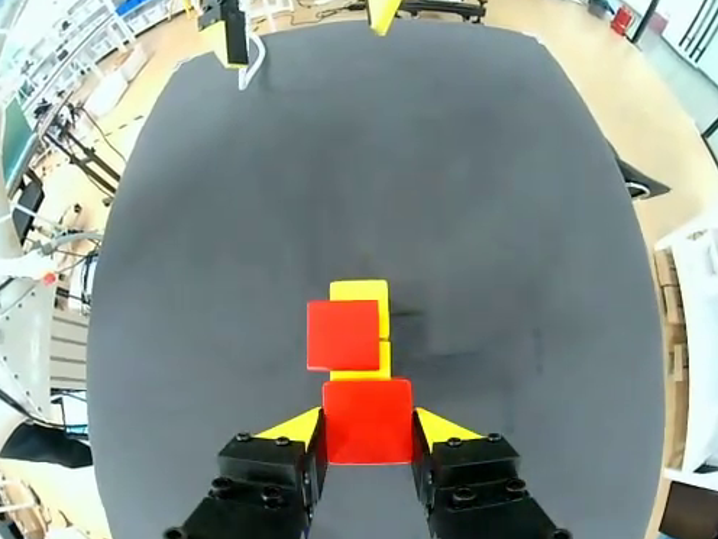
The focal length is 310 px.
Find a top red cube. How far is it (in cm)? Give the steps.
Location: (343, 329)
Opposite edges: (307, 335), (378, 335)
Span in pixels = 378 - 307 = 71 px
Physical span ≈ 3.0 cm
Depth = focal length × physical span / span in pixels = 310 × 3.0 / 71 = 13.1 cm
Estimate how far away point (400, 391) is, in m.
0.106
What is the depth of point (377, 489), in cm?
21.5
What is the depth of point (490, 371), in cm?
23.4
